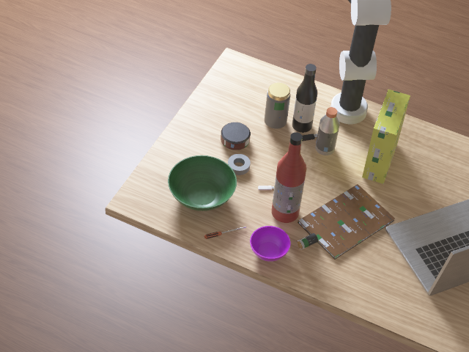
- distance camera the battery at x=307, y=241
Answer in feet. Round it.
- 8 feet, roughly.
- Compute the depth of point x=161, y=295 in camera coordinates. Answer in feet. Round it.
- Point x=161, y=295 sits about 11 feet away.
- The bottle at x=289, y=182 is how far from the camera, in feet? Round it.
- 8 feet from the camera.
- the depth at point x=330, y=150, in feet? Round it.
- About 9 feet.
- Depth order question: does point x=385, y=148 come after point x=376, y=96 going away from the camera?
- No
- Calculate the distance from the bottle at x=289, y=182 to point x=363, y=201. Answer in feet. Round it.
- The distance is about 1 foot.
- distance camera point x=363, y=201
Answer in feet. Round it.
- I'd estimate 9 feet.
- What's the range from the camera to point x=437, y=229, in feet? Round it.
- Estimated at 8 feet.
